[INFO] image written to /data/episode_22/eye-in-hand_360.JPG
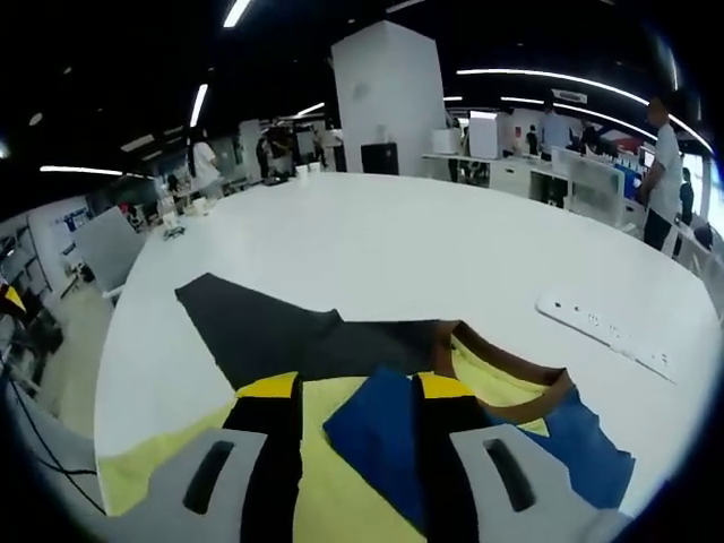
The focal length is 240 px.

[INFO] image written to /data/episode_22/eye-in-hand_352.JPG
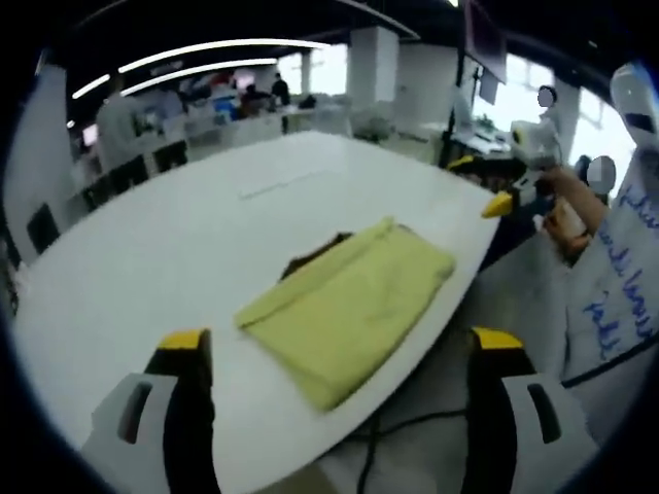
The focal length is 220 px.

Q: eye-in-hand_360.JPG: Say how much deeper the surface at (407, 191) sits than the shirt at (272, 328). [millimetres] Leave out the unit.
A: 500
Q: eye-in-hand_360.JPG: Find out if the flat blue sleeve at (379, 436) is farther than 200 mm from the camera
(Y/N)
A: N
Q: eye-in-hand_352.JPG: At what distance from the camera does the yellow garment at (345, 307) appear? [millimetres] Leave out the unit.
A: 309
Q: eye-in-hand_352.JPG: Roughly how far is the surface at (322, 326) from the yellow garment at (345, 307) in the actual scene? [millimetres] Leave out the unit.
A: 47
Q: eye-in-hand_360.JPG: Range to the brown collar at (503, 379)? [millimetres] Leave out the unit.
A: 168
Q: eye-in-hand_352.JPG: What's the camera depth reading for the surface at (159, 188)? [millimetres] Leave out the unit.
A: 645
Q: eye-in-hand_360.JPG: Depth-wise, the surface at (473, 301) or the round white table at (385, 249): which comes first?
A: surface at (473, 301)
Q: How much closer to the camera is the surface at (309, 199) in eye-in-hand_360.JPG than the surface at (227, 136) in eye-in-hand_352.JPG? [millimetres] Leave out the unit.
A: 813
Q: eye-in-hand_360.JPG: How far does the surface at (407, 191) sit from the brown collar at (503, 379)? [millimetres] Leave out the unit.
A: 707
